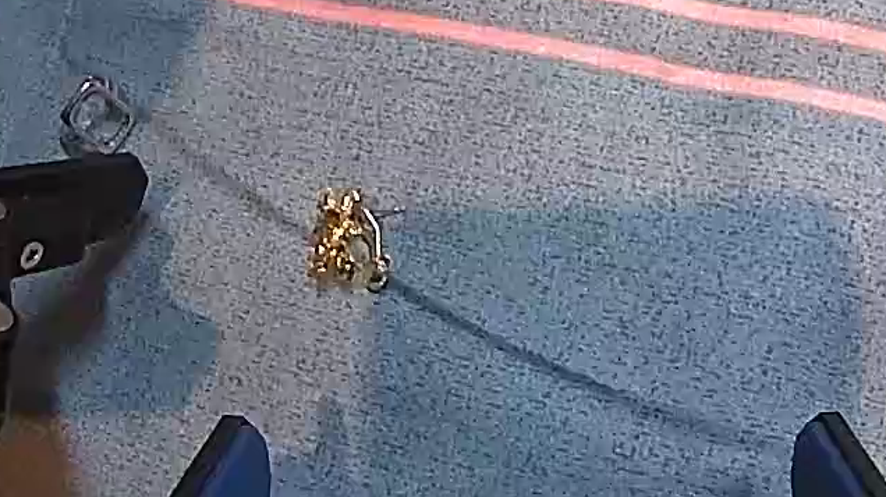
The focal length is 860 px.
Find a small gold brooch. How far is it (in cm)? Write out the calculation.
Position in the image: (348, 241)
Opposite edges: (346, 284), (362, 193)
Span in the image = √((362 - 346)² + (284 - 193)²) = 92 px
Actual span ≈ 1.8 cm
Distance = focal length × actual span / span in the image = 860 × 1.8 / 92 = 16.8 cm
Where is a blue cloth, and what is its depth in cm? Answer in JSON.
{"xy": [808, 273], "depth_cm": 15.3}
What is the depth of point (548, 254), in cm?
16.2
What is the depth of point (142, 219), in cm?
17.5
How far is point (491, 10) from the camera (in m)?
0.17
